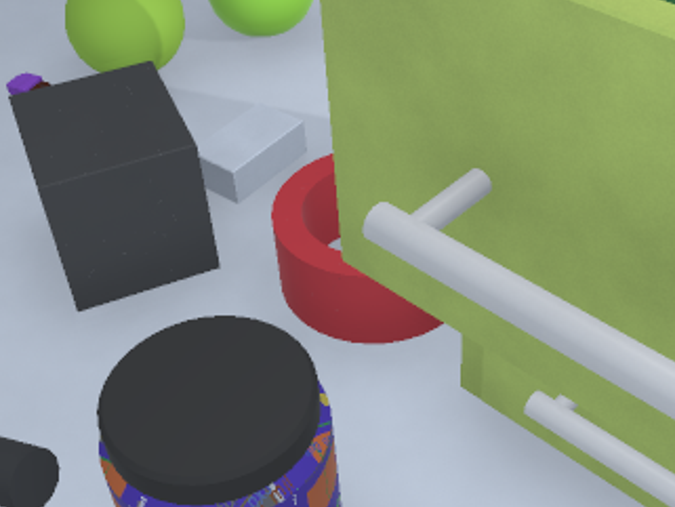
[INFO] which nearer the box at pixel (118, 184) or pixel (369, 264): pixel (369, 264)
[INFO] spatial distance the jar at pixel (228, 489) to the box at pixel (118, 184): 23.9cm
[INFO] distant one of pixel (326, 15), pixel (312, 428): pixel (312, 428)
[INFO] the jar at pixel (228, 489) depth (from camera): 34.2cm
